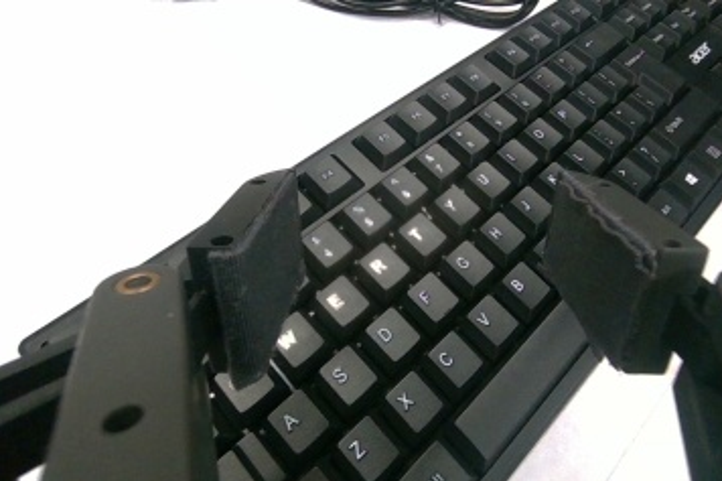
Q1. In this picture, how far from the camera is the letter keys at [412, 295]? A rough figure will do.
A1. I'd estimate 15 centimeters.

